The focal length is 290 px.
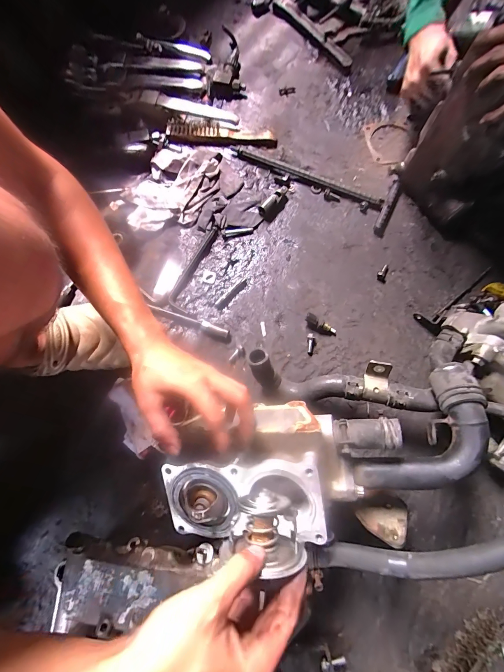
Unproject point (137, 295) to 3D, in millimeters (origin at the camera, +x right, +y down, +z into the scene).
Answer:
(-136, -48, 347)

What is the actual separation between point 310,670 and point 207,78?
1.078 m

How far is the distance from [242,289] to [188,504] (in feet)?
1.170

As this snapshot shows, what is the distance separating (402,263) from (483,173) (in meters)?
0.209

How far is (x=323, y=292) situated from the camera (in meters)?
0.544

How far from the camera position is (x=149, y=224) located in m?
0.574

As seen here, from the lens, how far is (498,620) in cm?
41.3

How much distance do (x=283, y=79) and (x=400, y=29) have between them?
1.076 feet

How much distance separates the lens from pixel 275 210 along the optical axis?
59.1 cm

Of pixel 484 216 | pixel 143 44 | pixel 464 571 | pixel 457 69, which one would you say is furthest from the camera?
pixel 143 44

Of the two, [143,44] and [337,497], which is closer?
[337,497]

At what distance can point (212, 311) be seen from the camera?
536 mm

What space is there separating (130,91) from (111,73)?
0.337 ft

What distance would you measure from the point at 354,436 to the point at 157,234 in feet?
1.627

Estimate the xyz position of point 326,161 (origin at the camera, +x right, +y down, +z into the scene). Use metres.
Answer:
(0.162, -0.381, 0.640)

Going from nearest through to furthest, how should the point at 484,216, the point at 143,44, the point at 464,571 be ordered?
the point at 464,571
the point at 484,216
the point at 143,44

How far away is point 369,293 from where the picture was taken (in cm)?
55.1

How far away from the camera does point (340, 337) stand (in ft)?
1.732

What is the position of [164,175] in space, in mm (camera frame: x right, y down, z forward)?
(-180, -328, 602)

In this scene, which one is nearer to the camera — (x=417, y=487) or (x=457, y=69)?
(x=417, y=487)

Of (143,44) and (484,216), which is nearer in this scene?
(484,216)

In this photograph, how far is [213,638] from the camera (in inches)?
7.32

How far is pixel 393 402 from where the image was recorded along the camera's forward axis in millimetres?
420
